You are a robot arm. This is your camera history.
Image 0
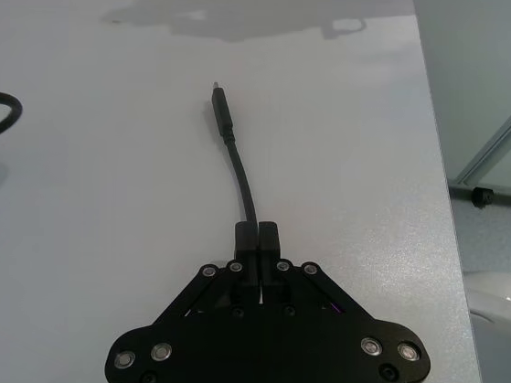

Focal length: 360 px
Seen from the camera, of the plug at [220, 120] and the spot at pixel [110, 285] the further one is the plug at [220, 120].
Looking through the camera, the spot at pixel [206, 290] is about 14.2 cm away.
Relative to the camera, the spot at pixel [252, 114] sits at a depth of 22.8 cm.
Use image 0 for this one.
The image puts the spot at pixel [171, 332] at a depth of 11.0 cm.
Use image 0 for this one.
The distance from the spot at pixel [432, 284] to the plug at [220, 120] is 14.1 cm.
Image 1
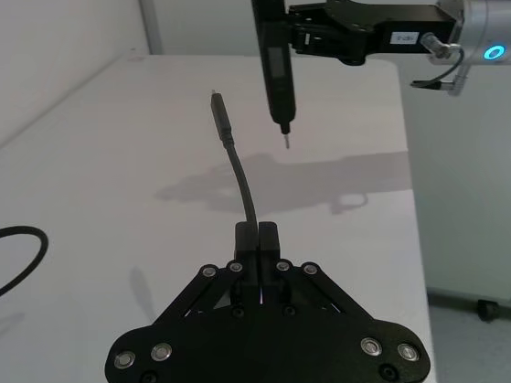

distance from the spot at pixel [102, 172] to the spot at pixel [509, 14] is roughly 40.0 cm
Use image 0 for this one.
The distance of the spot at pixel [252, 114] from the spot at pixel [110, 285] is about 13.0 cm.
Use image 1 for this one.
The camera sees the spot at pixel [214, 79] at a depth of 57.4 cm.
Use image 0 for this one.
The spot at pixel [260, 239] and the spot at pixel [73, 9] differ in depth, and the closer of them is the spot at pixel [260, 239].
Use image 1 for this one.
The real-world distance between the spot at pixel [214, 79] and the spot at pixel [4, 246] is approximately 38.0 cm.
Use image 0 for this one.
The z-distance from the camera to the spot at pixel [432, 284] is 16.8 cm.
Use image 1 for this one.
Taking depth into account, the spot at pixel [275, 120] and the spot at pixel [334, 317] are 24.5 cm apart.
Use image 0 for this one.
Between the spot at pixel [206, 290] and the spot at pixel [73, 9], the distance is 27.5 cm.
